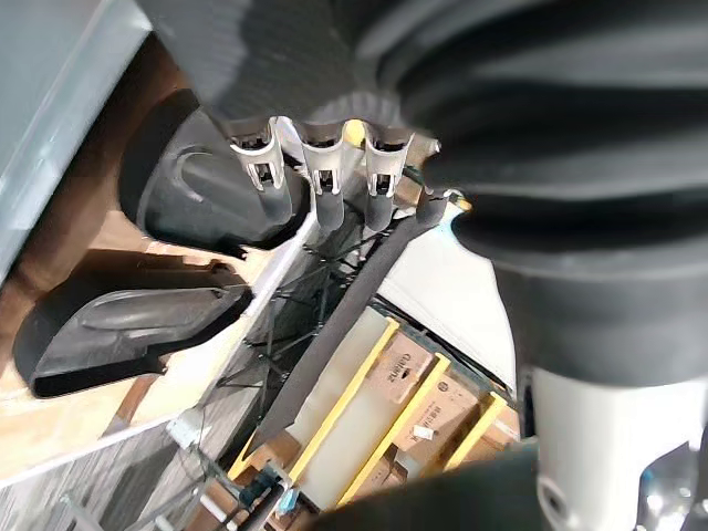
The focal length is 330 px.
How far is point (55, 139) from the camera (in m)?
0.251
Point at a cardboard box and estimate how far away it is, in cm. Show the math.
Location: (404, 360)
Edges: (379, 355), (417, 382)
Apparent size = √((417 - 379)² + (382 - 355)²) = 47 px
Actual size ≈ 27.2 cm
Depth = focal length · actual size / apparent size = 330 · 27.2 / 47 = 191.0 cm
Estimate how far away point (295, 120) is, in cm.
7.5
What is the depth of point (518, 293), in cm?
6.1
